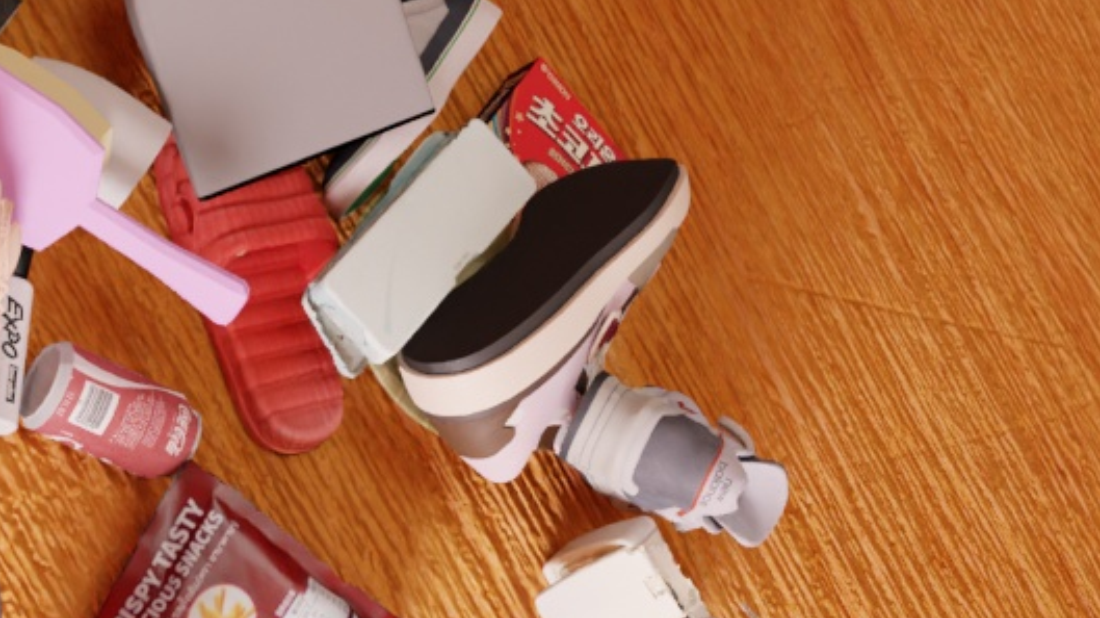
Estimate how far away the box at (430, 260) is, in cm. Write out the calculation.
Edge pixels: (504, 142), (327, 345)
True size across the line of sight ≈ 17.1 cm
Size in pixels = √((504 − 327)² + (345 − 142)²) = 269 px
Focal length ≈ 1910 px
Distance = focal length × true size ÷ size in pixels = 1910 × 17.1 ÷ 269 = 121.4 cm
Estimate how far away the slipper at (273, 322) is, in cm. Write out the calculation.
Edge pixels: (173, 143), (292, 455)
True size across the line of sight ≈ 20.8 cm
Size in pixels = √((292 − 173)² + (455 − 143)²) = 334 px
Distance = focal length × true size ÷ size in pixels = 1910 × 20.8 ÷ 334 = 118.9 cm
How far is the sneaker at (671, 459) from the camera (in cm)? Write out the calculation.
Edge pixels: (574, 413), (784, 510)
True size across the line of sight ≈ 15.0 cm
Size in pixels = √((784 − 574)² + (510 − 413)²) = 231 px
Distance = focal length × true size ÷ size in pixels = 1910 × 15.0 ÷ 231 = 124.0 cm
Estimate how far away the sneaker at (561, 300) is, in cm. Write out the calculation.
Edge pixels: (678, 161), (439, 437)
True size across the line of sight ≈ 24.0 cm
Size in pixels = √((678 − 439)² + (437 − 161)²) = 365 px
Distance = focal length × true size ÷ size in pixels = 1910 × 24.0 ÷ 365 = 125.6 cm
